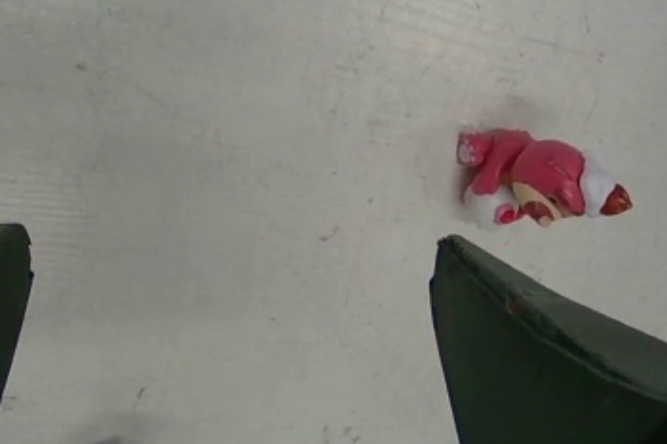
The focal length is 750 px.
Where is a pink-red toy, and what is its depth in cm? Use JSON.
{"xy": [525, 177], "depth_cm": 30.5}
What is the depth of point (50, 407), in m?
0.289
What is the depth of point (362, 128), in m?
0.312
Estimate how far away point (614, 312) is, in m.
0.407
